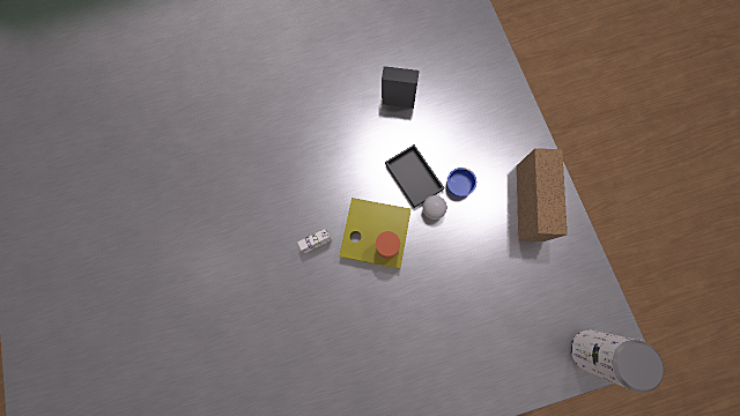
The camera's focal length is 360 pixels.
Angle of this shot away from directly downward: 13°
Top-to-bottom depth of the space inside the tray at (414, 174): 14 millimeters
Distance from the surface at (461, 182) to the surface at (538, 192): 137 millimeters
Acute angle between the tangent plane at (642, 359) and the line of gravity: 90°
